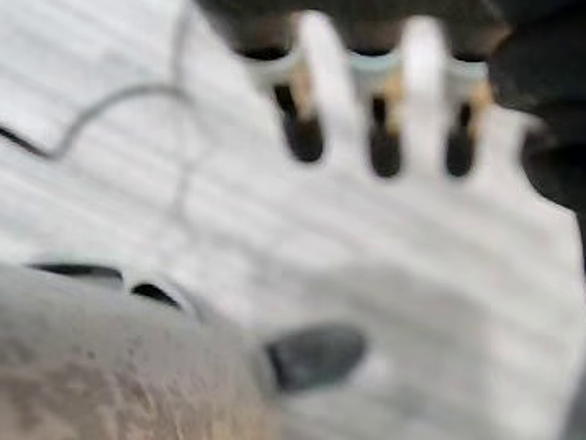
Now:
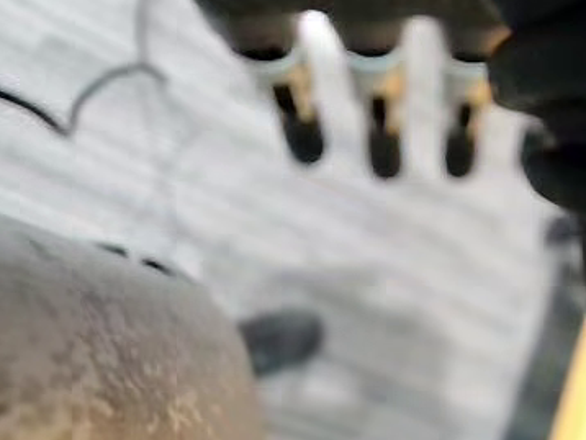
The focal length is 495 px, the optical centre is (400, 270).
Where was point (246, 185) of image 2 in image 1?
[281, 189]
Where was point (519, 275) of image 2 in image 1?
[569, 281]
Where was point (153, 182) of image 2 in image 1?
[186, 187]
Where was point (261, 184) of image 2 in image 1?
[296, 187]
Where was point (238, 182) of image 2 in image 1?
[272, 186]
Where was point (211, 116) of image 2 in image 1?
[246, 118]
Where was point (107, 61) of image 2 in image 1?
[141, 64]
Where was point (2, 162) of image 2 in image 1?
[38, 169]
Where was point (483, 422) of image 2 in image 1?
out of view
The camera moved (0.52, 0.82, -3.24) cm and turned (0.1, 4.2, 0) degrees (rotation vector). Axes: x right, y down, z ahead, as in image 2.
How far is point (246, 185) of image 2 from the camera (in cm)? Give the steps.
In image 1: (281, 189)
Lens distortion: small
Without the rotation = (281, 189) rotated by (-0.1, -4.2, 0) degrees = (242, 188)
Disparity in x = 242 - 246 = -4 px, too small to triangulate
Depth: about 56.1 cm
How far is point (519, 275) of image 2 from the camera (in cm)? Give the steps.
In image 1: (569, 281)
Lens distortion: small
Without the rotation = (569, 281) rotated by (-0.1, -4.2, 0) degrees = (529, 282)
Disparity in x = 529 - 519 = 10 px
Pixels from centre = 529 - 400 = 129 px
Depth = (focal length * move right - pixels from centre * move ahead) / disparity = (495 * 0.52 - 129 * (-3.24)) / 10 = (257.4 - (-417.96)) / 10 = 675.36 / 10 = 67.5 cm
